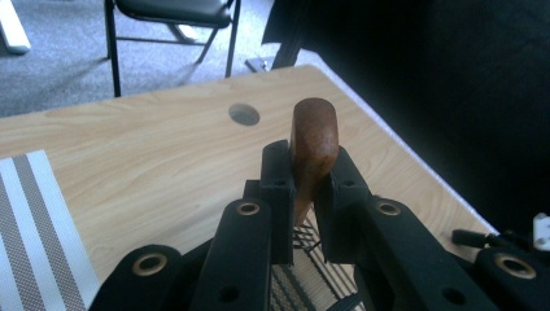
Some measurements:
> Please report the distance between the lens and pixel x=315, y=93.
It's about 0.541 m away.
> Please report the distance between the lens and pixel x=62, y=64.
It's about 1.155 m away.
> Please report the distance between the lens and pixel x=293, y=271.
It's about 0.300 m away.
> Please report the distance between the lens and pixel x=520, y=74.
It's about 0.980 m away.
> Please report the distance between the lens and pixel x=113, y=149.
It's about 0.322 m away.
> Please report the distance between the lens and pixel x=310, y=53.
It's about 1.737 m away.
